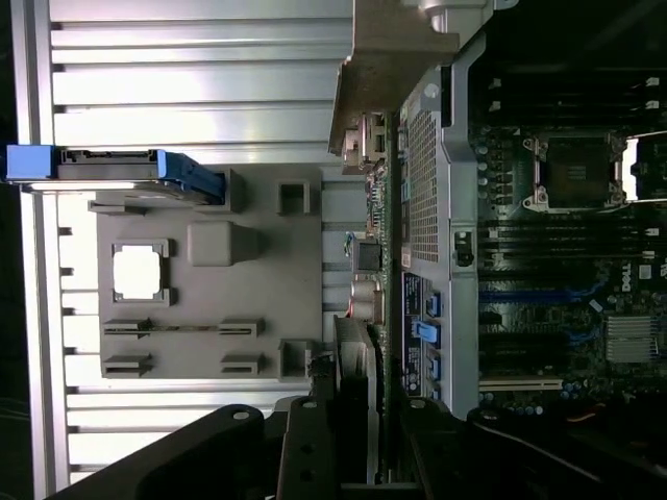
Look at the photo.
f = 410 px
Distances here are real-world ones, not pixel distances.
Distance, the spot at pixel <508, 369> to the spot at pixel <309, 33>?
It's about 37.4 cm.
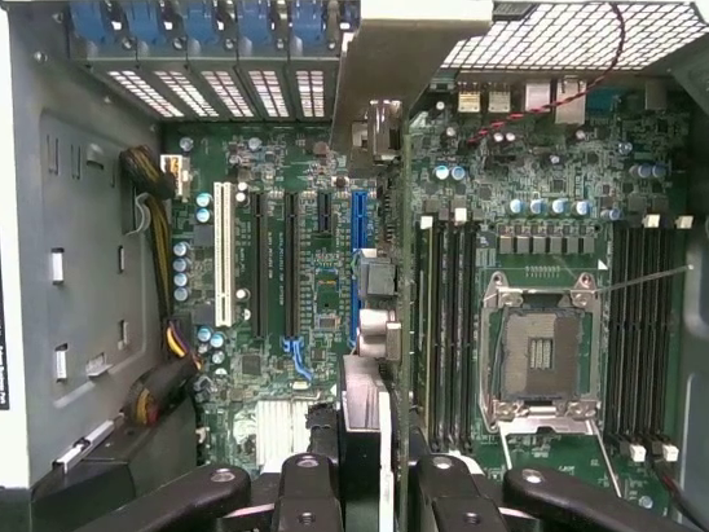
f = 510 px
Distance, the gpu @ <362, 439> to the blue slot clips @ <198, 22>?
It's about 16.0 cm.
